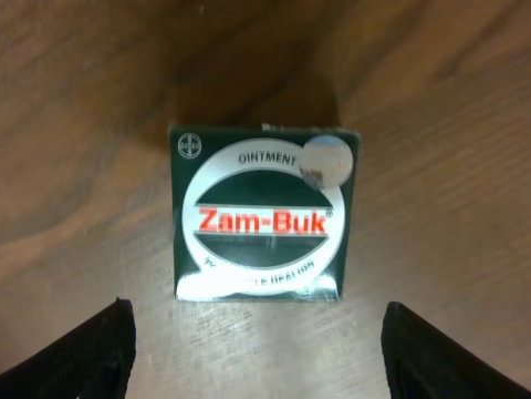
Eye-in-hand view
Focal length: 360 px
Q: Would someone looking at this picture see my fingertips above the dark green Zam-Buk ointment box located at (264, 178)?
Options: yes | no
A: no
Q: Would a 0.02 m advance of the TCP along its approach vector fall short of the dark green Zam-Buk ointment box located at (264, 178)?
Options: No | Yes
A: Yes
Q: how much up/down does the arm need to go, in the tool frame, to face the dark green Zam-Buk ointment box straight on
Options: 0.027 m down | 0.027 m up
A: 0.027 m up
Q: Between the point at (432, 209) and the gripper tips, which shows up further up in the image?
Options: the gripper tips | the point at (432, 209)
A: the point at (432, 209)
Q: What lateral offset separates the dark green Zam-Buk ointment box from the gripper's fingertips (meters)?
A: 0.002 m right
